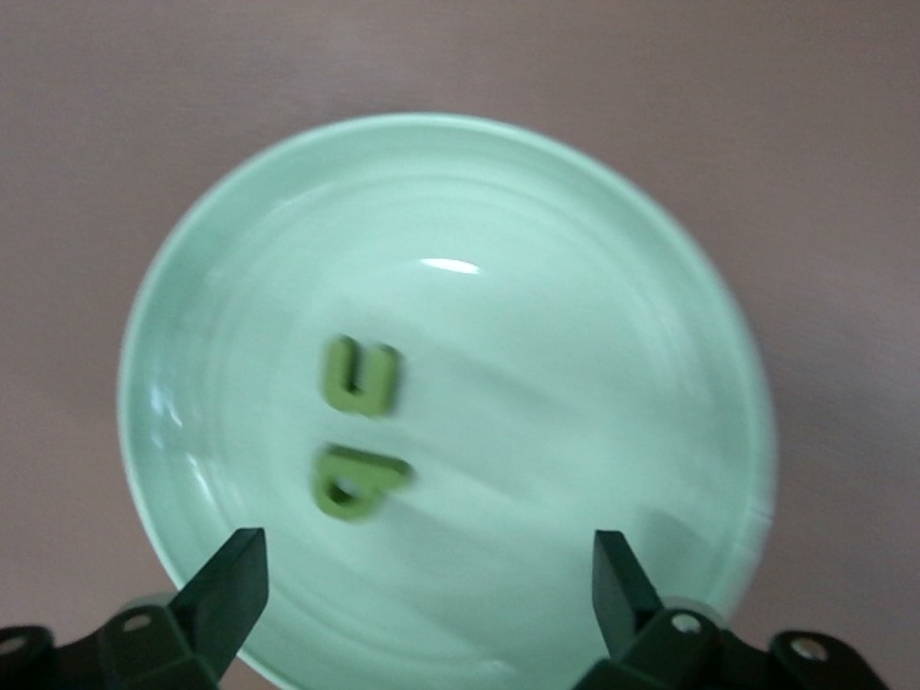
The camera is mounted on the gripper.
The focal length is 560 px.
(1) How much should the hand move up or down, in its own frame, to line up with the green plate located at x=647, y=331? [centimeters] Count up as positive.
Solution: 7
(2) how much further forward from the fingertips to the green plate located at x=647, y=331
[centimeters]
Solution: 1
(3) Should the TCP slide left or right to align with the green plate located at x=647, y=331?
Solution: right
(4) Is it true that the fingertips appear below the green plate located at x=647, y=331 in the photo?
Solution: yes
